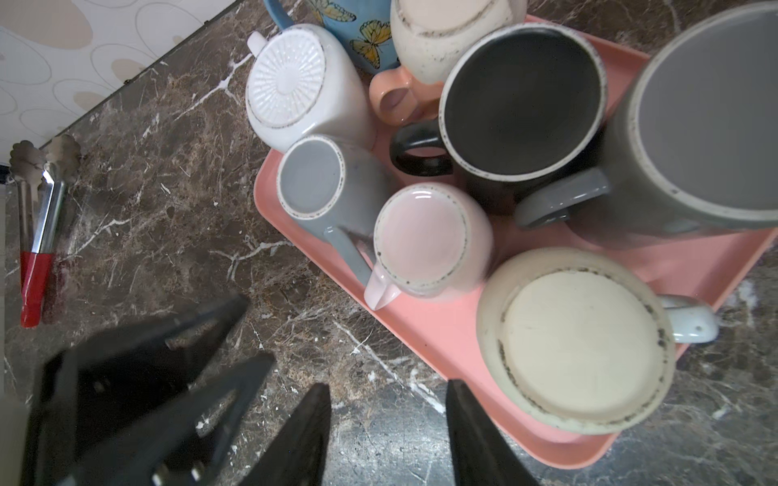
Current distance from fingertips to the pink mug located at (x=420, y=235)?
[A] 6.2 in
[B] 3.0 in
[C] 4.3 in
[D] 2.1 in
B
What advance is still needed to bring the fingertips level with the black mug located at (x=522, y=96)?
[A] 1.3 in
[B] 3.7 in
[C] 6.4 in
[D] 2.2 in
B
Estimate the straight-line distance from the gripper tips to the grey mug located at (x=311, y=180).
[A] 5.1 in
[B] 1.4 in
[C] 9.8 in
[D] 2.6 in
A
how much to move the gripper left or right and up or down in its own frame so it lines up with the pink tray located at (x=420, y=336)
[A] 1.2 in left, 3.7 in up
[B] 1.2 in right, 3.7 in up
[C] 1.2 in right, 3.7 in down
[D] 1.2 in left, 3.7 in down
C
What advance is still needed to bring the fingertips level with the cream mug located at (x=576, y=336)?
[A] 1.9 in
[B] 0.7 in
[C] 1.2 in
C
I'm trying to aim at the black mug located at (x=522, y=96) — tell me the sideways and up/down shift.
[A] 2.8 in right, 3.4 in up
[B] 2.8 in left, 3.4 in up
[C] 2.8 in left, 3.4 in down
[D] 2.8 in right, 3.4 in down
A
